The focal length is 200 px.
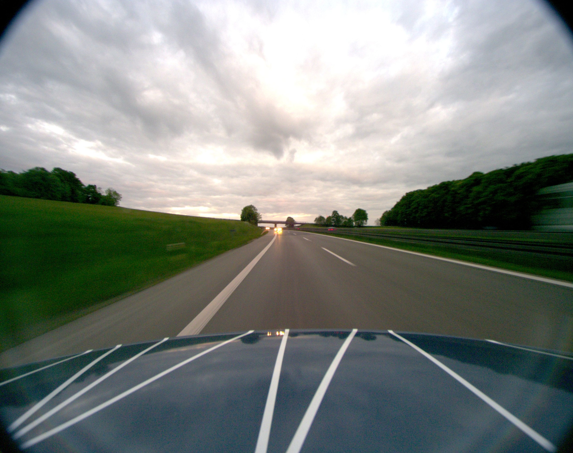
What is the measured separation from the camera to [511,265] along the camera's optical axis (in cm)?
685

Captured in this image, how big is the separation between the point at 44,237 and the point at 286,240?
58.6 feet

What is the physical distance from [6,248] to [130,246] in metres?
3.42

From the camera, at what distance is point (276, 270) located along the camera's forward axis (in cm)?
769

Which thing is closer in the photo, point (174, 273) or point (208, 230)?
point (174, 273)

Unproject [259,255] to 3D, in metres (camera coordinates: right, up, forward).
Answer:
(-1.65, -1.59, 11.94)

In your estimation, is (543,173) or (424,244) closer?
(424,244)

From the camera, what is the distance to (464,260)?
819 cm

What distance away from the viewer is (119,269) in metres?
6.07

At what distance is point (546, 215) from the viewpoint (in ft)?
258

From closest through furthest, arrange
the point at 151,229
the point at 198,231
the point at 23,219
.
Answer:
the point at 23,219
the point at 151,229
the point at 198,231

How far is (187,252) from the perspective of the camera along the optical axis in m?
10.4

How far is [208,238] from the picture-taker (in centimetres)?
1646

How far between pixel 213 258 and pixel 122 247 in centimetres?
384

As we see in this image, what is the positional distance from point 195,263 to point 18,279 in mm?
4990

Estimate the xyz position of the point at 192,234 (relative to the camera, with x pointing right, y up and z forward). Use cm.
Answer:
(-745, -46, 1578)

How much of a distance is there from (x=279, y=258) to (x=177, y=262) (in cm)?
468

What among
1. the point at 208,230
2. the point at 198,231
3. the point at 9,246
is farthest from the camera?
the point at 208,230

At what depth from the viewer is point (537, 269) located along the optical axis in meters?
6.26

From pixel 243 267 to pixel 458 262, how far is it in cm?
871

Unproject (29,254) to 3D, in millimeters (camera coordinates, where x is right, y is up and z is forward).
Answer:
(-7173, -703, 5594)

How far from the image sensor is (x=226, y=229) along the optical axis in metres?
27.2
